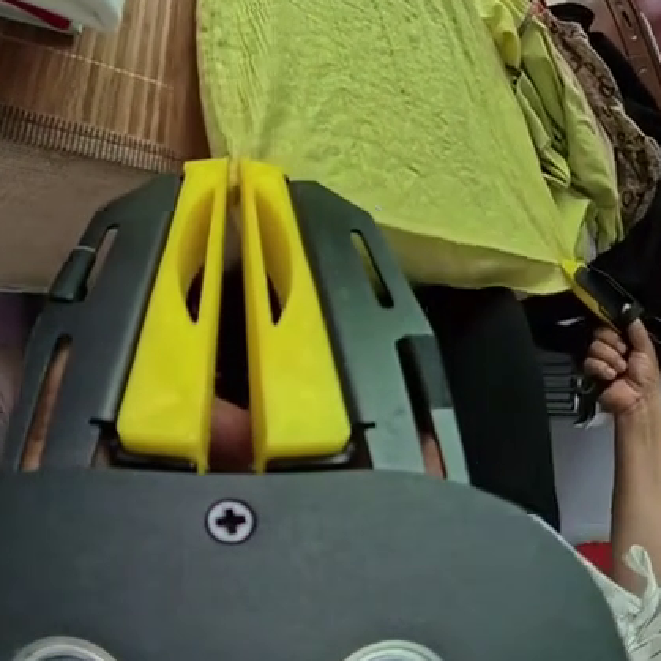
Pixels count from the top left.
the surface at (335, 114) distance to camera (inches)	14.0
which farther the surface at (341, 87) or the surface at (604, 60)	surface at (604, 60)
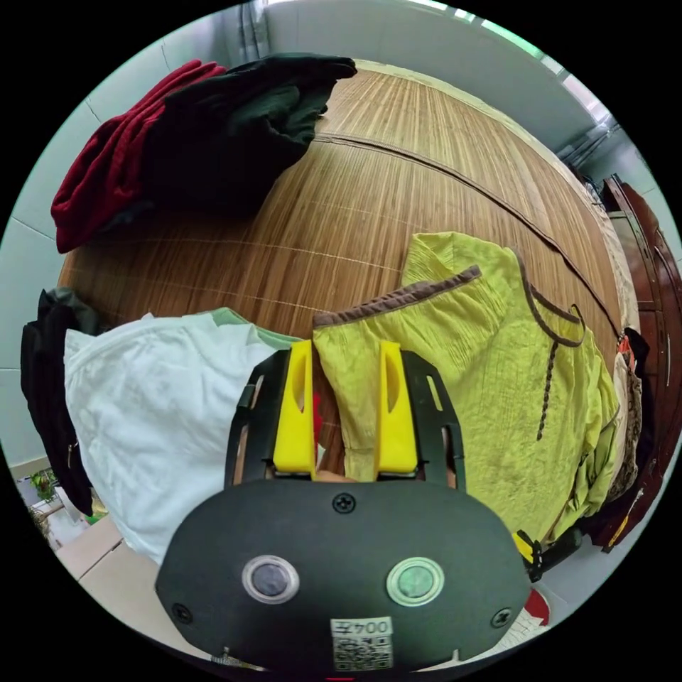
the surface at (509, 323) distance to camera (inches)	10.1
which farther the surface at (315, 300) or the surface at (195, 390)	surface at (315, 300)
